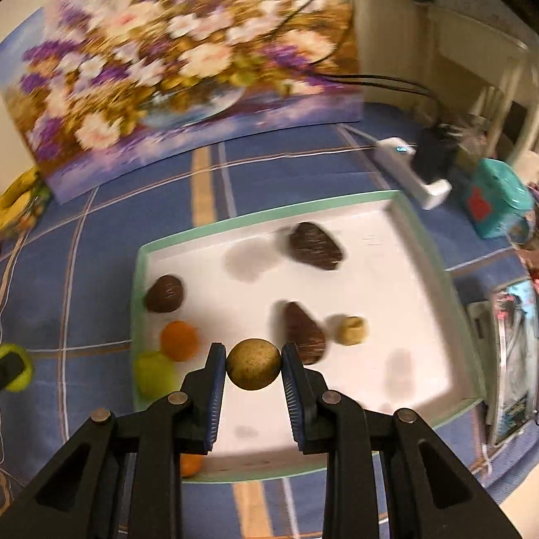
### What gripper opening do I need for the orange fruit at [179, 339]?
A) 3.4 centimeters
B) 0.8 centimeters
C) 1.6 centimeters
A)

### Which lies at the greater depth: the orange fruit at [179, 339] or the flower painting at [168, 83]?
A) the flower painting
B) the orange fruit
A)

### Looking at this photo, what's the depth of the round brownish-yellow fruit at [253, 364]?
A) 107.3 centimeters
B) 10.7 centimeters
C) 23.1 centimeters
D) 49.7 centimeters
B)

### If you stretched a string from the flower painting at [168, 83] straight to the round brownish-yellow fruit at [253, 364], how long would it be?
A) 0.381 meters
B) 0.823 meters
A)

